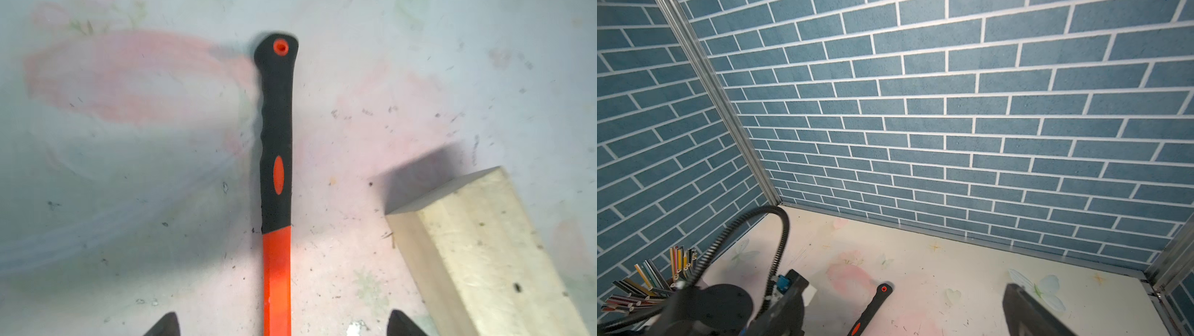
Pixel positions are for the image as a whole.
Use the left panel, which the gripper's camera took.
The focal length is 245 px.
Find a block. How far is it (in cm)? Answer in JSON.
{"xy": [489, 283], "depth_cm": 16.0}
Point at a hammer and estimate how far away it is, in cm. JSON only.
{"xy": [276, 207], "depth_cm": 17.2}
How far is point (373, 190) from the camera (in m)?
0.199
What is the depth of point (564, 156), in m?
0.242
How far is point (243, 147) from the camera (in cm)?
18.8
